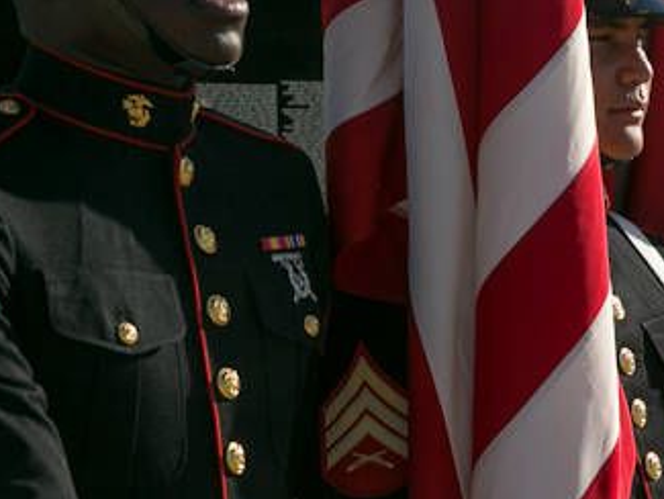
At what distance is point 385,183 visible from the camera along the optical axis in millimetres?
2553

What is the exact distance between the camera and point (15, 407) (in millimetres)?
1959

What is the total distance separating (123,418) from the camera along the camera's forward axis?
2128 mm

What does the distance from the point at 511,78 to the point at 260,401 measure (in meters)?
0.52

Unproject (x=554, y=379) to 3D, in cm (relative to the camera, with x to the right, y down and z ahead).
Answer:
(26, 15, 243)

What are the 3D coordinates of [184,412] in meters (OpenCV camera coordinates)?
(-0.15, 0.17, 2.18)

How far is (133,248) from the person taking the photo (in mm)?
2219

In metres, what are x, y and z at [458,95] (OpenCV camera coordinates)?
(0.15, -0.19, 2.50)

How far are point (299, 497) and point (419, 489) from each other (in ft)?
0.54

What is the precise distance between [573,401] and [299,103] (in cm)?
574

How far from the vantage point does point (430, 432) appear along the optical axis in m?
2.43

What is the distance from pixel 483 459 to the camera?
244cm

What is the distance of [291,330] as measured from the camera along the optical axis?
7.60 ft

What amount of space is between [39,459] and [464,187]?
75 centimetres

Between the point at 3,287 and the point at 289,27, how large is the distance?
19.9 feet

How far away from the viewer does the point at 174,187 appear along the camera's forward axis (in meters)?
2.30

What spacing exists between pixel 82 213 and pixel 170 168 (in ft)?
0.52

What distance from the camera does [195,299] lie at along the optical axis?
2242 mm
